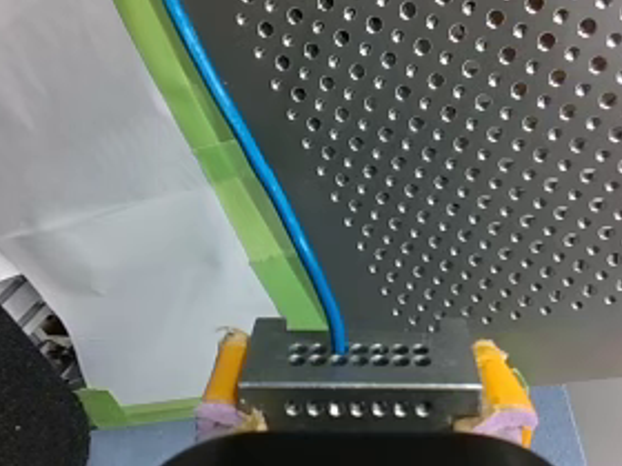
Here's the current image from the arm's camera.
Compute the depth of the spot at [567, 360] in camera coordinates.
about 44.6 cm

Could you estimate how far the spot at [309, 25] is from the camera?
about 37.3 cm

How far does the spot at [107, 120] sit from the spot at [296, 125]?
about 14.1 cm

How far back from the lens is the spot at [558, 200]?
about 38.2 cm

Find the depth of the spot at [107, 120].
about 46.8 cm

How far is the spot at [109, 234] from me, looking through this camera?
about 54.1 cm

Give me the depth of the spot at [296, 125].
about 41.1 cm

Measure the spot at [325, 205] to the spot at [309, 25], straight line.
about 11.6 cm

